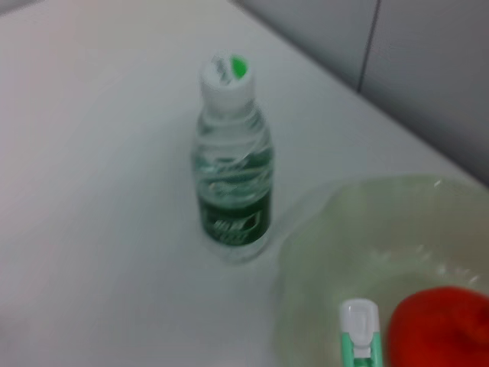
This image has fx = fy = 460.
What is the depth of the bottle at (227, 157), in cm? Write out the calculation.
Physical span ≈ 5.6 cm
Edge pixels: (192, 157), (273, 157)
Apparent span = 273 − 192 = 81 px
Distance = focal length × physical span ÷ apparent span = 460 × 5.6 ÷ 81 = 31.8 cm
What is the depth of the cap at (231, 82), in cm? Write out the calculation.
Physical span ≈ 3.0 cm
Edge pixels: (201, 82), (254, 82)
Apparent span = 254 − 201 = 53 px
Distance = focal length × physical span ÷ apparent span = 460 × 3.0 ÷ 53 = 26.0 cm
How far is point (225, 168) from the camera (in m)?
0.303
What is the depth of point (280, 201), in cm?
43.2
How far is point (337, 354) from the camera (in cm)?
33.9
